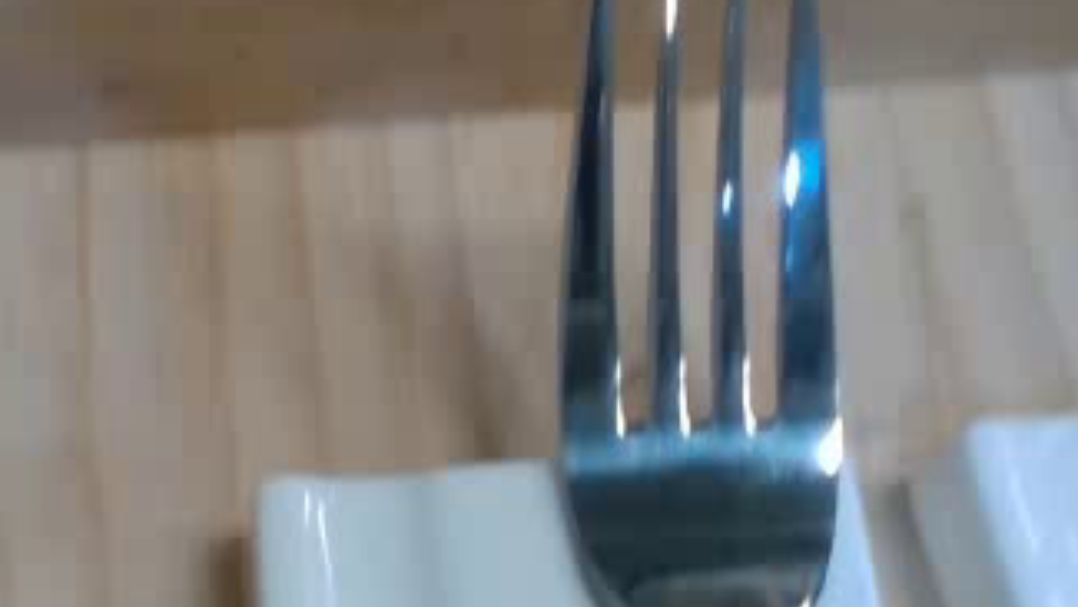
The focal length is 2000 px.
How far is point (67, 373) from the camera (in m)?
0.262
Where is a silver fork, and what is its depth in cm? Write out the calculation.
Location: (698, 515)
Edges: (592, 582), (820, 582)
Span in pixels = 820 - 592 = 228 px
Real span ~ 2.6 cm
Depth = focal length * real span / span in pixels = 2000 * 2.6 / 228 = 22.8 cm
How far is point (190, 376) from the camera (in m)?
0.262
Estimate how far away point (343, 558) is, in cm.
23.3
